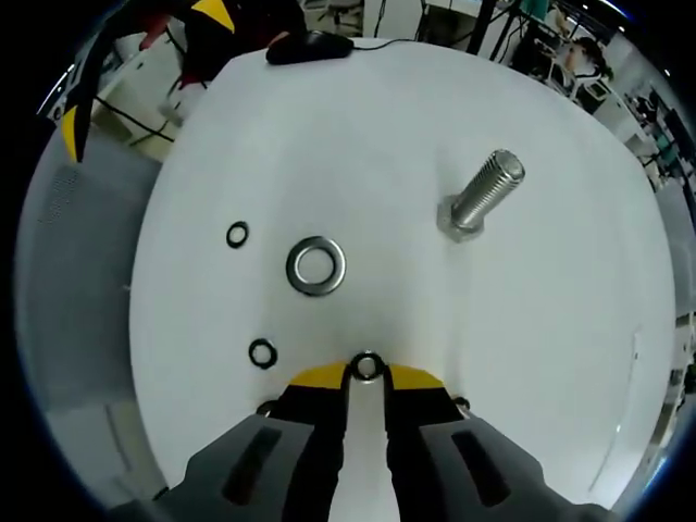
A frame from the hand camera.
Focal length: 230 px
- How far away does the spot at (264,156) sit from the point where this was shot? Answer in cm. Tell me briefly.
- The spot at (264,156) is at a depth of 15.5 centimetres.
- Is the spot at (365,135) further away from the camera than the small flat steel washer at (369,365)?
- Yes
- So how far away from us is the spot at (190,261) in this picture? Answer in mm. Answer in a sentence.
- Along the camera's viewing axis, the spot at (190,261) is 136 millimetres out.
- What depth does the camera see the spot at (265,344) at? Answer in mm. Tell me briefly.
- The spot at (265,344) sits 123 millimetres from the camera.
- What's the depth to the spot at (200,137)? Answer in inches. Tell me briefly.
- The depth of the spot at (200,137) is 6.5 inches.
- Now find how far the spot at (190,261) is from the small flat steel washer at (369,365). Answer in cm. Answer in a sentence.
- Measured in 3D, the distance from the small flat steel washer at (369,365) to the spot at (190,261) is 14.0 centimetres.
